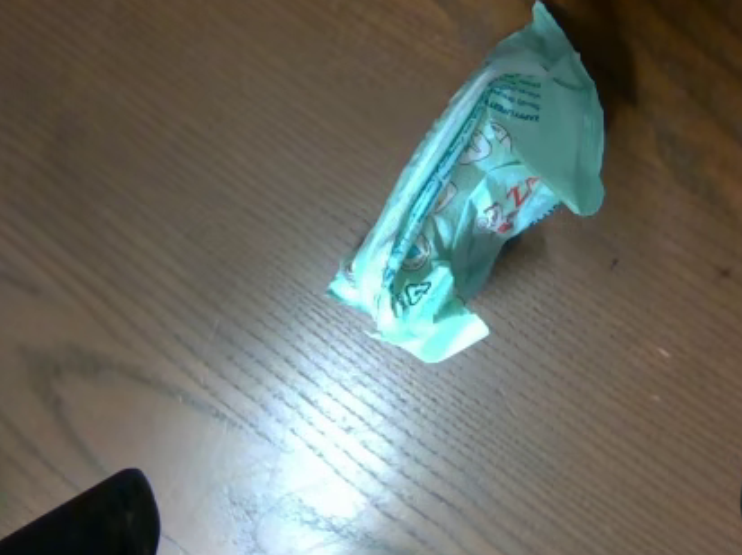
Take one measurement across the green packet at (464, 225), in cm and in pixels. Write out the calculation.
True size ≈ 9.9 cm
Edge pixels: (376, 328), (590, 79)
Size in the image = √((590 − 376)² + (328 − 79)²) = 328 px
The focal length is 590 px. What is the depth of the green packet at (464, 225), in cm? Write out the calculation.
Distance = focal length × true size ÷ size in the image = 590 × 9.9 ÷ 328 = 17.8 cm
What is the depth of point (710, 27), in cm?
19.1
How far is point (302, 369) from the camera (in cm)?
24.3
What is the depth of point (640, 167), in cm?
20.4
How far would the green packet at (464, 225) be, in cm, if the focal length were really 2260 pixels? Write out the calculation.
Distance = focal length × true size ÷ size in the image = 2260 × 9.9 ÷ 328 = 68.2 cm
